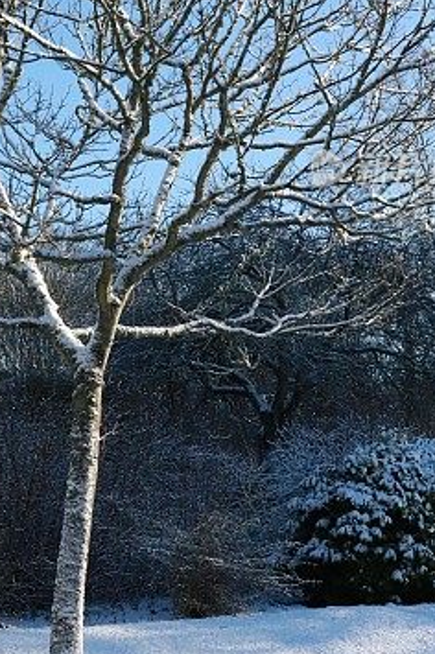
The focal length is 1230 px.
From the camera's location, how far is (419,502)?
15.7m

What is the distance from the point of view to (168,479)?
17.3 meters

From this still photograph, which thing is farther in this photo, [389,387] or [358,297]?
[389,387]

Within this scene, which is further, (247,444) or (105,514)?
(247,444)

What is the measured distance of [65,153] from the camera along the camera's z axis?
10554 millimetres

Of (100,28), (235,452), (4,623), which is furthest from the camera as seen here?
(235,452)

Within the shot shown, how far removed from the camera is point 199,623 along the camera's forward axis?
13.7 meters

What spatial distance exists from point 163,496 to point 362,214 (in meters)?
7.56

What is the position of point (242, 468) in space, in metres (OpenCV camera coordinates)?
(0.34, 2.03, 18.28)

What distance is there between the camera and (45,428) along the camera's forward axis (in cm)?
1718

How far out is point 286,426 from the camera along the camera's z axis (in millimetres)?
22898

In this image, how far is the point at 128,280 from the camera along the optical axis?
1000 cm

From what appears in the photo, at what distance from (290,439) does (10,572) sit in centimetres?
716

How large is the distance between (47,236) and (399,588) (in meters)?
7.81

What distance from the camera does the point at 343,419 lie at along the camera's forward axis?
71.8 feet

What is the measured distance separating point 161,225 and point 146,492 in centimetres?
670

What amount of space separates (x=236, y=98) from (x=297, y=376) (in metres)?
14.0

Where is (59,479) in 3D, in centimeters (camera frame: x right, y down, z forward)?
(-203, 195, 1597)

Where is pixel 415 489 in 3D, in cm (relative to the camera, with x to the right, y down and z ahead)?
(241, 196, 1573)

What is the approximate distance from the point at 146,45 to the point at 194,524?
7789 mm

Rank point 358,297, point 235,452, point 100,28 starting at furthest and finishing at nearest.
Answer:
point 235,452 → point 358,297 → point 100,28

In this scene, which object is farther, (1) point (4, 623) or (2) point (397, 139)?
(1) point (4, 623)

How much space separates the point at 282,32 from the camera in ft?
30.3
